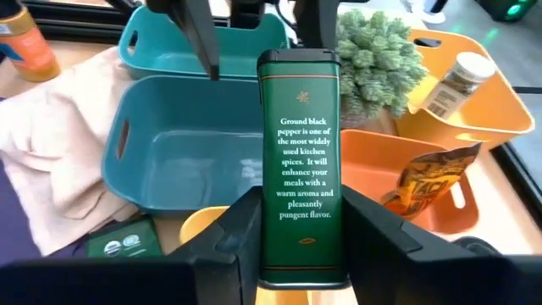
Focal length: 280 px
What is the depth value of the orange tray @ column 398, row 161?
Depth: 34.8 centimeters.

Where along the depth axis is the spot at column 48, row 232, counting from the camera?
Close to 25.7 centimeters.

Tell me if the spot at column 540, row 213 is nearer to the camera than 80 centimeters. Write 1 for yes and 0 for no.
1

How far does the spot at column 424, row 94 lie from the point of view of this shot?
It's roughly 46.2 centimeters from the lens.

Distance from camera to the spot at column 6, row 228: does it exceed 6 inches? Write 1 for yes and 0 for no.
1

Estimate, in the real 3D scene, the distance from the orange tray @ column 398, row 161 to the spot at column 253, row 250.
31.8 centimeters

